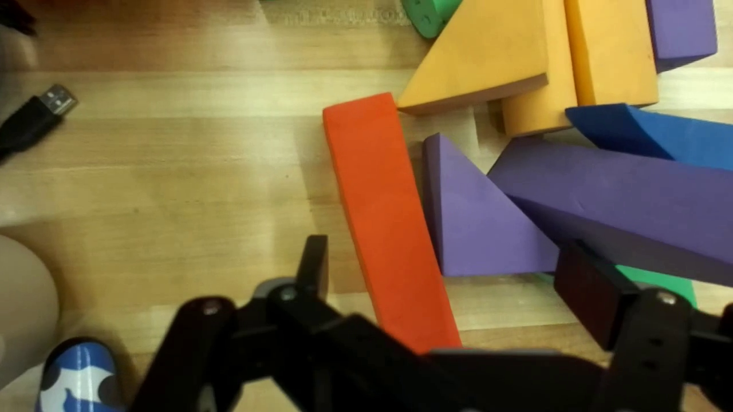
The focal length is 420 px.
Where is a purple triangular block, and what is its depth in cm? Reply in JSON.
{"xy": [486, 223], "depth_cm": 21.7}
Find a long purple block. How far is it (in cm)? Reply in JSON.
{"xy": [623, 195], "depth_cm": 18.6}
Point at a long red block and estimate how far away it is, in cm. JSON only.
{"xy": [389, 223], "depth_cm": 21.2}
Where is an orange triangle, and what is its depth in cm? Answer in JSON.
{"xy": [486, 51], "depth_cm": 19.4}
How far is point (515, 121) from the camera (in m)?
0.233
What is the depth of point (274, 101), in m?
0.244
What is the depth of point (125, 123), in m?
0.235
